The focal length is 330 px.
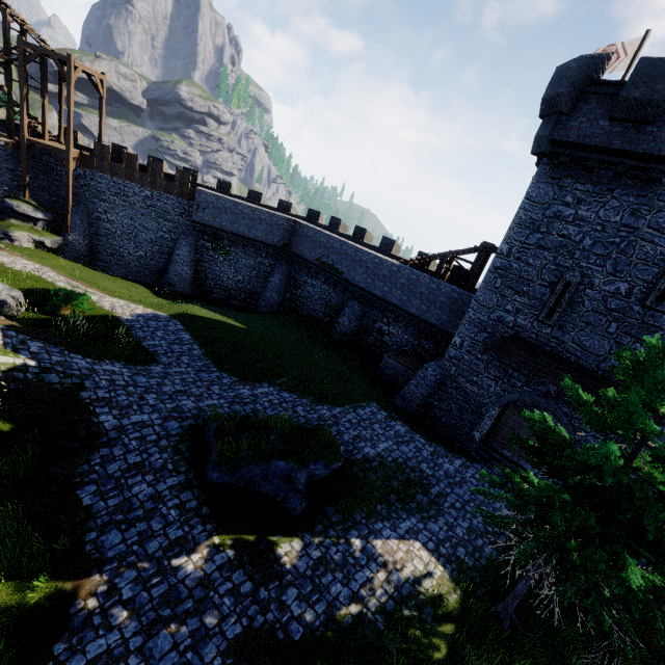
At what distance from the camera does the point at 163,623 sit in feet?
23.8

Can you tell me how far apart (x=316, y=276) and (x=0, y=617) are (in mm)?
23814

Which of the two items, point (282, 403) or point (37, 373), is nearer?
point (37, 373)

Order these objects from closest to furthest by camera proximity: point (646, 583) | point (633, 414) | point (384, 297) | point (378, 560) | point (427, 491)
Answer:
point (633, 414) → point (646, 583) → point (378, 560) → point (427, 491) → point (384, 297)

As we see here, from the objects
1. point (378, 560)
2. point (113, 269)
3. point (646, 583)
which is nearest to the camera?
point (646, 583)

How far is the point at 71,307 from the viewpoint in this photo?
1642 centimetres

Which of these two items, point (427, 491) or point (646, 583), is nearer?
point (646, 583)

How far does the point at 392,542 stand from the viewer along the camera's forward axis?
10.8m

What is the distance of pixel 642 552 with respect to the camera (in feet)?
21.0

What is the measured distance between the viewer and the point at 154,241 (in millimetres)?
28297

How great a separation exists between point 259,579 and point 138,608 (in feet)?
8.85

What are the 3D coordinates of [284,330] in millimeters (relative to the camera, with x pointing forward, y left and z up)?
(23797, 3458, 112)

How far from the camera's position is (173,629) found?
7.22 m

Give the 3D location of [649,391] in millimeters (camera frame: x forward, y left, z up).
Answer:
(6570, -6273, -1160)

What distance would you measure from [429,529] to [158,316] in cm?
1747

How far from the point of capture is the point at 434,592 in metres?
9.79

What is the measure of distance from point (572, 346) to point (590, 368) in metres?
1.10

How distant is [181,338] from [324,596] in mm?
13877

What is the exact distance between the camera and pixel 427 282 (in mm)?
21172

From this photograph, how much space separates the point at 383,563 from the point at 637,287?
1367 centimetres

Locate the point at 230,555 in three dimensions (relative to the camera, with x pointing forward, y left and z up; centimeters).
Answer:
(886, 273, -594)

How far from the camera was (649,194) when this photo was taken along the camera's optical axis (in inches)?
484

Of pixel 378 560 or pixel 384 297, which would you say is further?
pixel 384 297
